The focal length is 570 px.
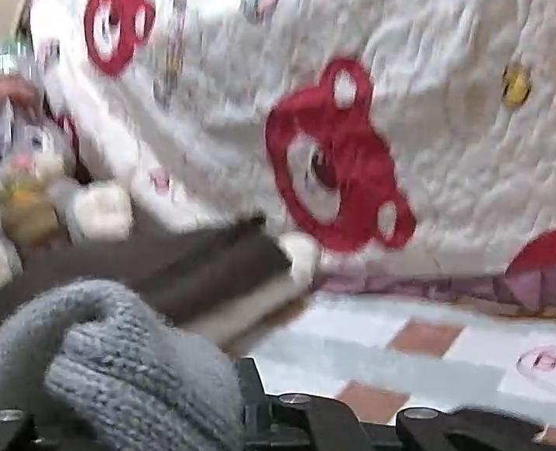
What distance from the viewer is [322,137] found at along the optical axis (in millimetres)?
713

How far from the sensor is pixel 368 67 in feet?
2.07

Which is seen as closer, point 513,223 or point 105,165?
point 513,223

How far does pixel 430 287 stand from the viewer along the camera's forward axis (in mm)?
681

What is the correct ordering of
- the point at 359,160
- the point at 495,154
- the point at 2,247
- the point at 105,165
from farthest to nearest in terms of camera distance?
the point at 105,165 → the point at 2,247 → the point at 359,160 → the point at 495,154

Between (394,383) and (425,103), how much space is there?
29.5cm

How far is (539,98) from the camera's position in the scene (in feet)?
1.70

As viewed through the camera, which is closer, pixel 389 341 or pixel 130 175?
pixel 389 341

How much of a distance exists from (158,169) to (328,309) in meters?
0.41

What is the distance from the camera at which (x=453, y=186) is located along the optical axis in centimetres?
61.8

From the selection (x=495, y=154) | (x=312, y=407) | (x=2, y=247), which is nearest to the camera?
(x=312, y=407)

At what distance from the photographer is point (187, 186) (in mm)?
924

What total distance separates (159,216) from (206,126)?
0.581ft

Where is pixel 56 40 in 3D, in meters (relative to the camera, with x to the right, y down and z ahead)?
(-0.438, -0.378, 1.052)

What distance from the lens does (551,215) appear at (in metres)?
0.55

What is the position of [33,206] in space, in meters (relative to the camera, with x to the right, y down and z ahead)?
(-0.397, -0.033, 0.877)

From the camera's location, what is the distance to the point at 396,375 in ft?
1.81

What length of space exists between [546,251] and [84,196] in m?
0.70

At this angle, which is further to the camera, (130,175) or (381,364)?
(130,175)

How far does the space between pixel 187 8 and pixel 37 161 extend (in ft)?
1.22

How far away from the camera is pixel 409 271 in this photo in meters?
0.69

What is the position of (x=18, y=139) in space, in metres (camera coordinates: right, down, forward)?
(-0.449, -0.153, 0.919)

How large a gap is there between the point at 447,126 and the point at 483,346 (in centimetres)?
23.5
